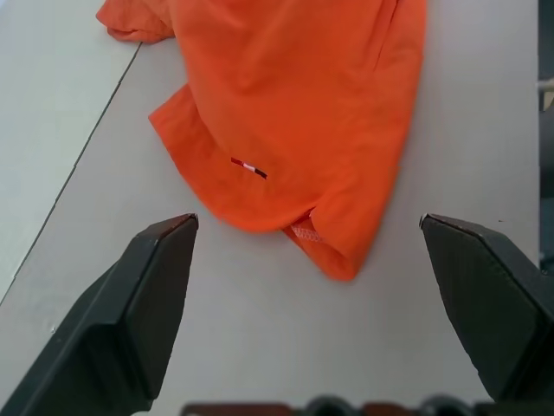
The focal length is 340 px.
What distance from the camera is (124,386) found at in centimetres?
6.4

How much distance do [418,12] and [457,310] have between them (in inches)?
10.40

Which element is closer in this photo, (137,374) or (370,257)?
(137,374)

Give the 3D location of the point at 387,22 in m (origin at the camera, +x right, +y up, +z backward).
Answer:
(0.085, 0.143, -0.264)

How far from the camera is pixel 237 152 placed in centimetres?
25.8

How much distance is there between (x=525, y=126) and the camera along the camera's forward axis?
228 mm

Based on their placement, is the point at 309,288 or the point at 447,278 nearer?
the point at 447,278

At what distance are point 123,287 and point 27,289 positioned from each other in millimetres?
300

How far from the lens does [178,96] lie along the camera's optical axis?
0.290 m

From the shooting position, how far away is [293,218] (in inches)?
8.97

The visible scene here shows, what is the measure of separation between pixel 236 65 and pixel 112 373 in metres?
0.231

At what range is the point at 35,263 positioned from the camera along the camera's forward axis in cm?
29.9

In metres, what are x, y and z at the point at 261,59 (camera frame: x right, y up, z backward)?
(-0.012, 0.107, -0.249)

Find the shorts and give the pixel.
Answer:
(294,112)

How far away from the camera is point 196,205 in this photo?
11.00 inches

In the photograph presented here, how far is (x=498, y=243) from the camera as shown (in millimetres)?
74

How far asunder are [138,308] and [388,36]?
0.274 meters

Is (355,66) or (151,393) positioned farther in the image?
(355,66)
